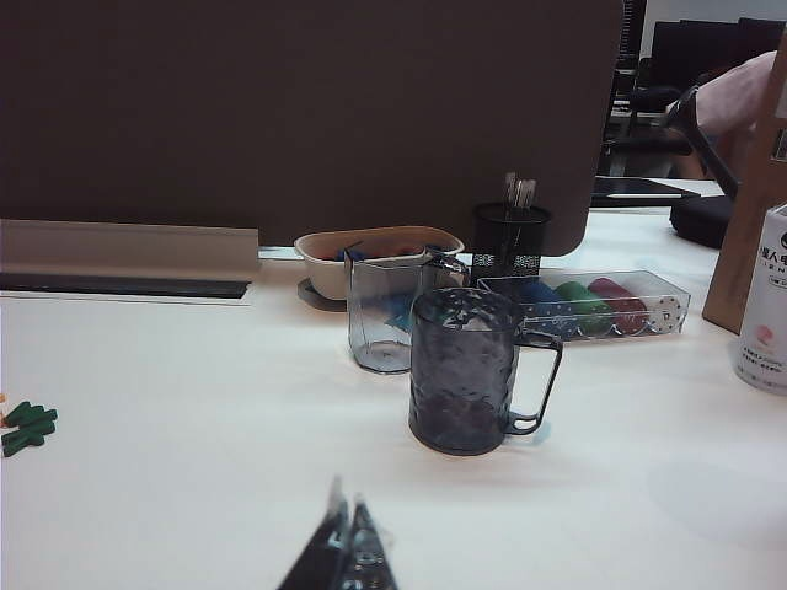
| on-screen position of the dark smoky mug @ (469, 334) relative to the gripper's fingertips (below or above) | above |
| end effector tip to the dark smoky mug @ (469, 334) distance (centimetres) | 26.5 |
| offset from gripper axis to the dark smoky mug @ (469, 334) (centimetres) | 4.8 to the right, 12.7 down |
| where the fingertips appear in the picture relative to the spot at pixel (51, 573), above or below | above |
